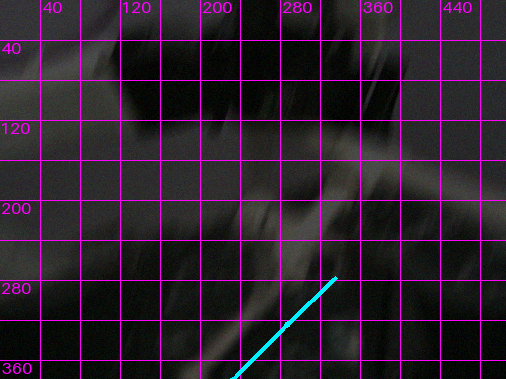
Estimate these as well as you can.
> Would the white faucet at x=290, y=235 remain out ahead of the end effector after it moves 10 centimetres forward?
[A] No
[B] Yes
[A]
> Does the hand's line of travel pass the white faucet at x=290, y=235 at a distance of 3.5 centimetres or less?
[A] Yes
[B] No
[B]
